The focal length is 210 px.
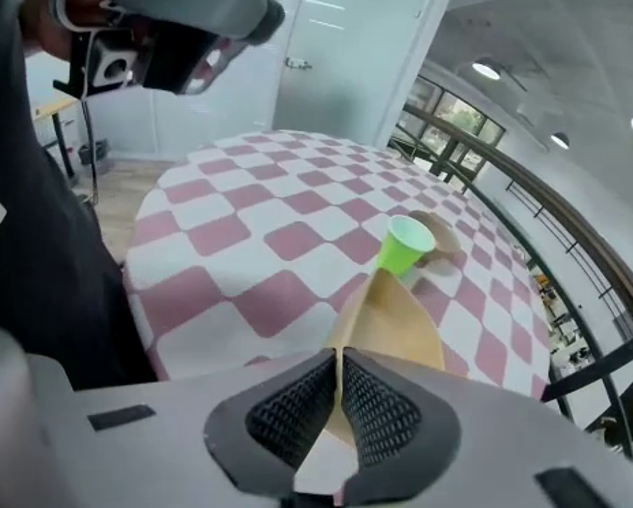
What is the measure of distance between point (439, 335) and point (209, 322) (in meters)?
0.30

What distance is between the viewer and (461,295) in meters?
0.32

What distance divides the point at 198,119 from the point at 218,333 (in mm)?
2051

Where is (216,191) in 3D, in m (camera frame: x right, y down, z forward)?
(-0.188, -0.113, 0.358)

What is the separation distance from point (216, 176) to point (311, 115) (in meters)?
1.57

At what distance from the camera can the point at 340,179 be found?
50.3 cm

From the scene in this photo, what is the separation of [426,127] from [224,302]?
19.443 ft

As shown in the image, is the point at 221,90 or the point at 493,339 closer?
the point at 493,339

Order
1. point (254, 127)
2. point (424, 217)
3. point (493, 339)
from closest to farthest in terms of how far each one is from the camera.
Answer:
1. point (493, 339)
2. point (424, 217)
3. point (254, 127)

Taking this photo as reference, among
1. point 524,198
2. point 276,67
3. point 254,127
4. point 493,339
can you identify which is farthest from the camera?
point 524,198

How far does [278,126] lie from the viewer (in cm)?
163.2

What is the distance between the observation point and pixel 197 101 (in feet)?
4.56

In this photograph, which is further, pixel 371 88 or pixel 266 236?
pixel 371 88

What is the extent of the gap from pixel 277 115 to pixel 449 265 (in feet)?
5.94

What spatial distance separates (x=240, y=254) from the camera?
10.98 inches

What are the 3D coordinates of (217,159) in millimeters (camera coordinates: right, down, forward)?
(-239, -221, 442)

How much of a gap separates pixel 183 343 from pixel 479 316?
17.25 inches

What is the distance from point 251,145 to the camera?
535mm

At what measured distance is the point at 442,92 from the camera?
11.474ft

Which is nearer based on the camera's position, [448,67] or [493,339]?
[493,339]

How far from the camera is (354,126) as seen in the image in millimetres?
1639

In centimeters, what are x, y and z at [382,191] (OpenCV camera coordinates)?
(17.6, -16.7, 51.5)

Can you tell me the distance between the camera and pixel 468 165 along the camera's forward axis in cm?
494.5
